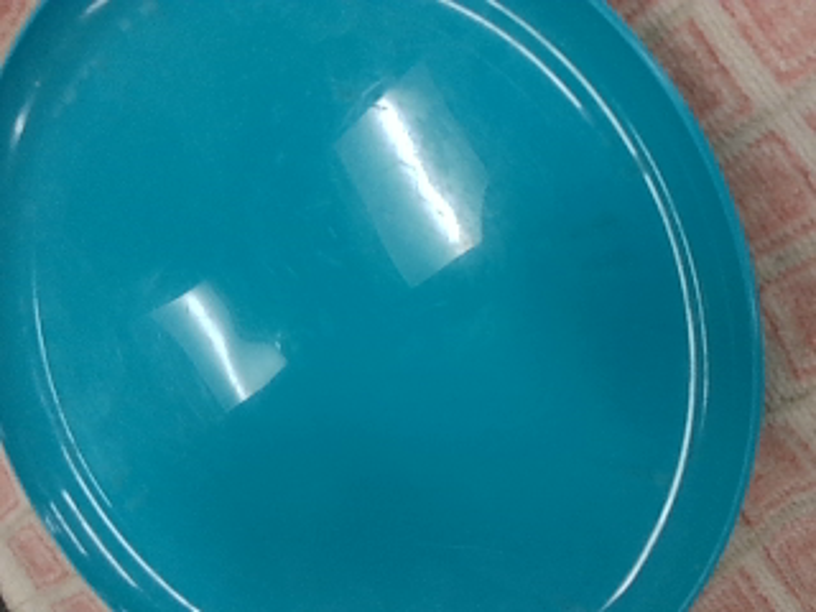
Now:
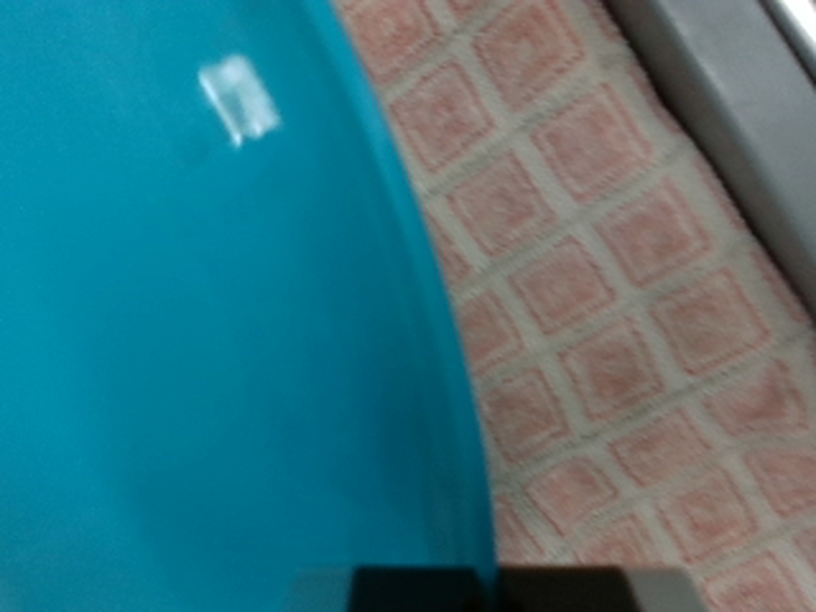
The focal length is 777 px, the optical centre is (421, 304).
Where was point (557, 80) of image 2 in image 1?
out of view
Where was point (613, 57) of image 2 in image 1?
out of view
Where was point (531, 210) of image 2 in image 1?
[720, 97]
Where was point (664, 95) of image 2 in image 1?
out of view
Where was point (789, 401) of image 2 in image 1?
out of view
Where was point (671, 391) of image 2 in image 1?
out of view
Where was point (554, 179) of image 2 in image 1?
[755, 53]
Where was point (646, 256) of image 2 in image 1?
out of view
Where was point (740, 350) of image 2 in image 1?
out of view
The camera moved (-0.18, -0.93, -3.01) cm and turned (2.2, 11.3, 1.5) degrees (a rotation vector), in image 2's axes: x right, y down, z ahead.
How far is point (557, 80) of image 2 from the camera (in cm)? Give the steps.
In image 1: out of view, so can't triangulate
Estimated depth ~ 15.5 cm
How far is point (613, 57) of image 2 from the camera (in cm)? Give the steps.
In image 1: out of view, so can't triangulate
Estimated depth ~ 15.1 cm
